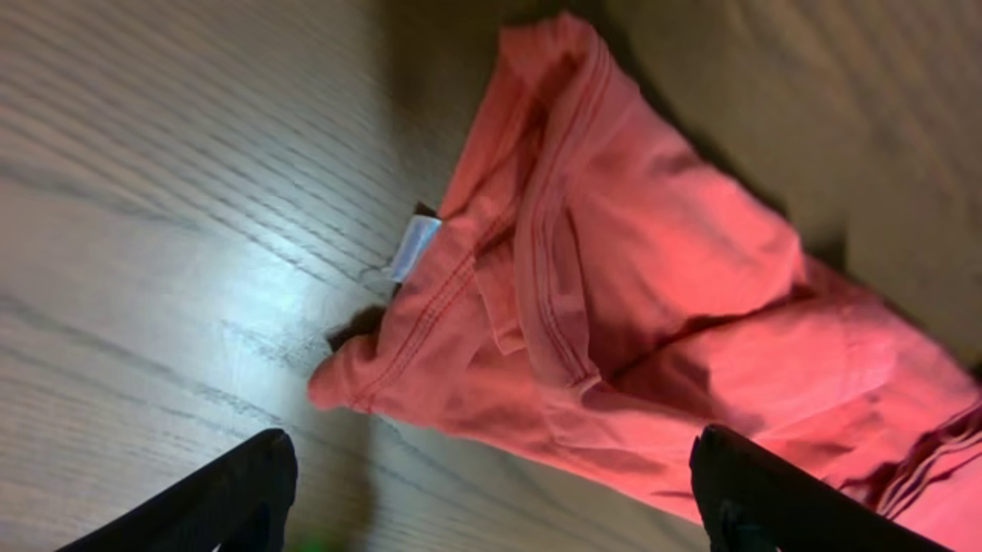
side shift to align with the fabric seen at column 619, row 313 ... Right: 6.0 cm
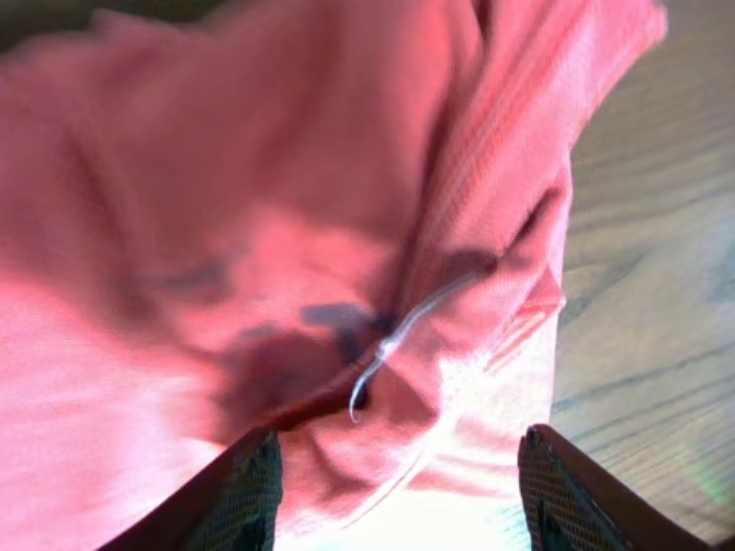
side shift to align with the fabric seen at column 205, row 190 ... Left: 6.2 cm
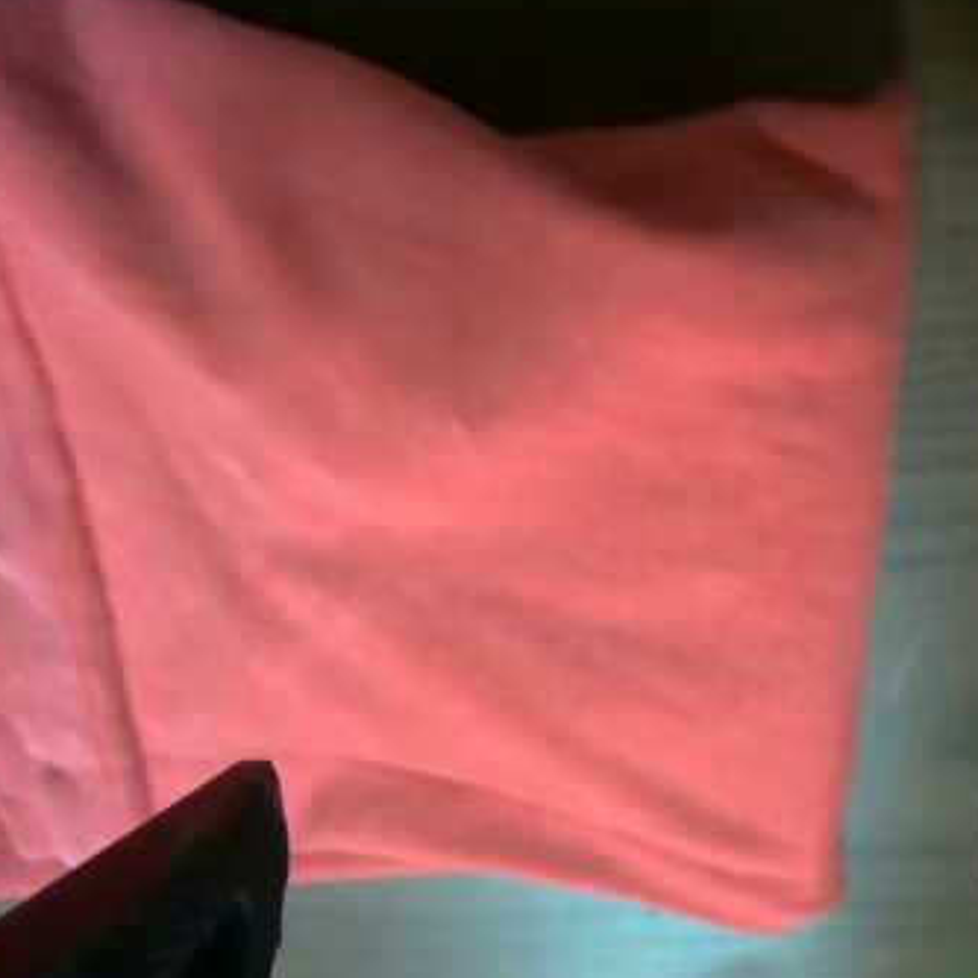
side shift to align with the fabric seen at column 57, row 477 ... Left: 10.3 cm
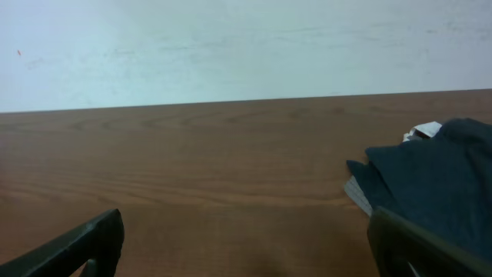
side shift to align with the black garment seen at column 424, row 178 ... Right: 21.2 cm
